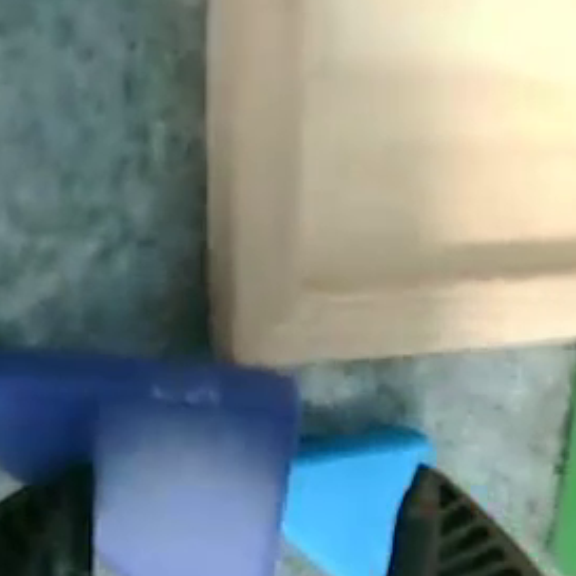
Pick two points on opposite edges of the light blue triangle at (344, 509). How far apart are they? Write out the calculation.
Actual size ~ 2.2 cm
Opposite edges: (322, 571), (375, 426)
Apparent size = sqrt((375 - 322)**2 + (571 - 426)**2) = 154 px
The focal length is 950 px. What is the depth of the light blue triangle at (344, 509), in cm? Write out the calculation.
Distance from the camera = focal length * actual size / apparent size = 950 * 2.2 / 154 = 13.6 cm
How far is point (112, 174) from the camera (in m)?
0.124
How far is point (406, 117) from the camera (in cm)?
13.4
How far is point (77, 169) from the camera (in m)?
0.122
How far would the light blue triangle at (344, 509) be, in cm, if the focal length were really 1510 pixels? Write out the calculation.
Distance from the camera = focal length * actual size / apparent size = 1510 * 2.2 / 154 = 21.6 cm
